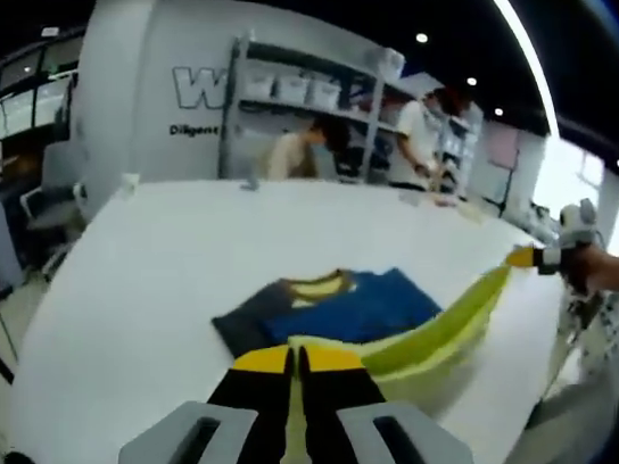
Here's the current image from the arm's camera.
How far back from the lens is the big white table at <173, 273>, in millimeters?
about 373mm
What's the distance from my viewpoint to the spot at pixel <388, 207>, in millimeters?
about 1033mm
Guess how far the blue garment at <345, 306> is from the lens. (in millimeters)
about 369mm
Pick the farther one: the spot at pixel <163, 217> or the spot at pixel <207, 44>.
the spot at pixel <207, 44>
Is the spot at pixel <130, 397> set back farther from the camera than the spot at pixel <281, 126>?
no
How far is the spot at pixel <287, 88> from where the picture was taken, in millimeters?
about 1974mm
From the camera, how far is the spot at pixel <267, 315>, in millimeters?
about 323mm
